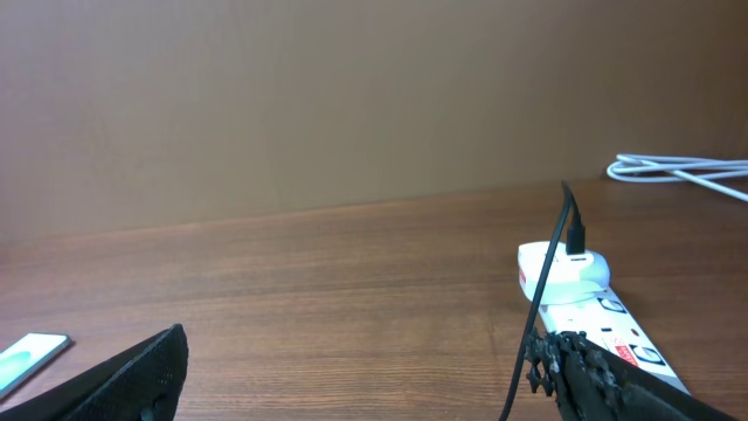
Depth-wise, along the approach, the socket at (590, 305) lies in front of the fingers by 18.0 cm.
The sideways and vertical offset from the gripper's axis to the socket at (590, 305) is 18.1 cm right and 13.1 cm down.
